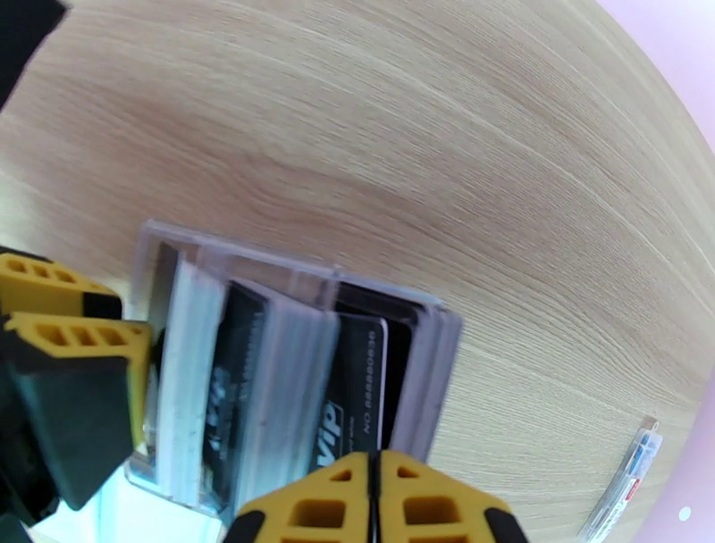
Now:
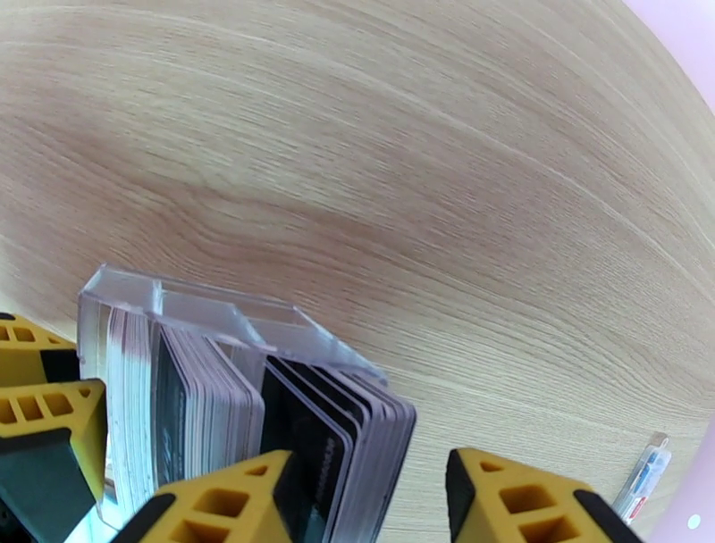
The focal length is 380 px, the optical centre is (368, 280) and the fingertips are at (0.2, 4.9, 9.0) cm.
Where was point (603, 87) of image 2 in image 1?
[597, 96]
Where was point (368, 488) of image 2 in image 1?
[423, 396]
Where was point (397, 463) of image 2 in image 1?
[445, 376]
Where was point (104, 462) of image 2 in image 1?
[145, 405]
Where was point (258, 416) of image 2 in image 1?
[332, 330]
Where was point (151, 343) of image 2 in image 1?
[221, 272]
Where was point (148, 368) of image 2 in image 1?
[216, 297]
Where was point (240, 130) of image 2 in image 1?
[295, 108]
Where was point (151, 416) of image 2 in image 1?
[211, 350]
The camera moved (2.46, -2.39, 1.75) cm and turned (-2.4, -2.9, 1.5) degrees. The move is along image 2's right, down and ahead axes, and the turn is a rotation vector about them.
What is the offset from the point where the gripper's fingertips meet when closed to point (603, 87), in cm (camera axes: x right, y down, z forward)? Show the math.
Match in image 1: (597, 96)
Lens distortion: too large to triangulate
Depth by eye ≈ 17.5 cm
Right of the camera ≈ 14.8 cm
Down from the camera ≈ -12.2 cm
Offset = (right, down, depth) - fingertips = (14.8, -12.2, 17.5) - (0.2, 4.9, 9.0) = (14.6, -17.1, 8.5) cm
Between the fingers? no
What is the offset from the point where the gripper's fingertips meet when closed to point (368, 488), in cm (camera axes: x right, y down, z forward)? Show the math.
Match in image 1: (423, 396)
Lens distortion: too large to triangulate
Depth by eye ≈ 8.5 cm
Right of the camera ≈ 0.0 cm
Down from the camera ≈ 5.3 cm
Offset = (right, down, depth) - fingertips = (0.0, 5.3, 8.5) - (0.2, 4.9, 9.0) = (-0.2, 0.4, -0.5) cm
Between the fingers? yes
